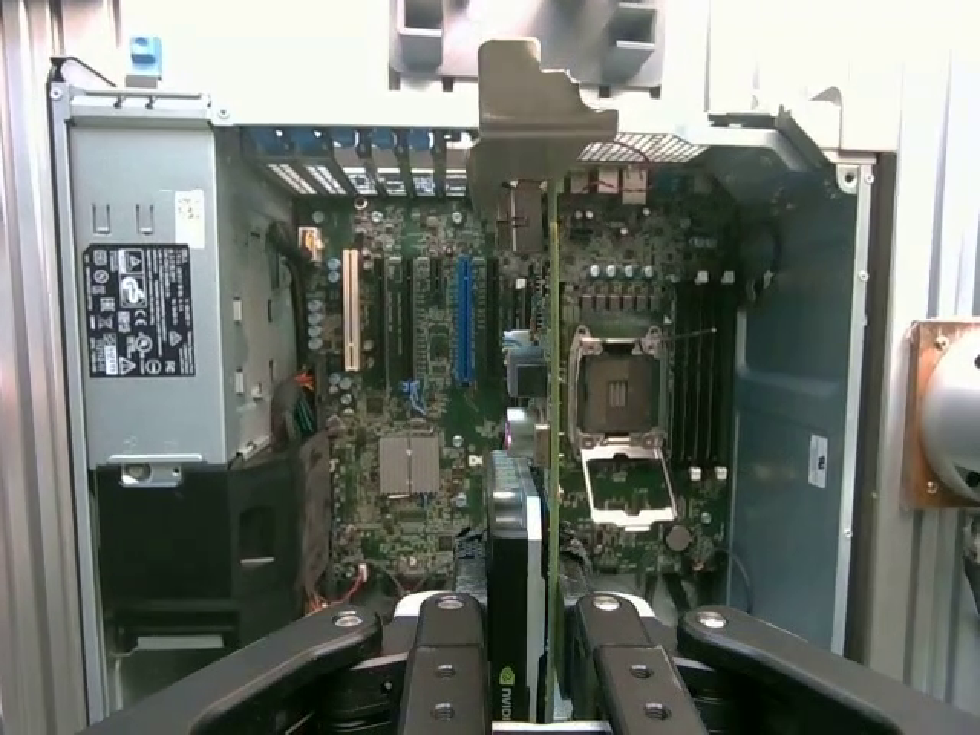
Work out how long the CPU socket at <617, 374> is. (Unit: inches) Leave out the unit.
6
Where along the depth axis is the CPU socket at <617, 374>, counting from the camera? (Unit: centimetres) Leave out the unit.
46
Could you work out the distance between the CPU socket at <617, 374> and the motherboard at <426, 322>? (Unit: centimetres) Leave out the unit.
15
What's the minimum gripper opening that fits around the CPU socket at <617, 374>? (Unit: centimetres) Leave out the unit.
7
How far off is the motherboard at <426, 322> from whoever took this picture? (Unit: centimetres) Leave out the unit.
45
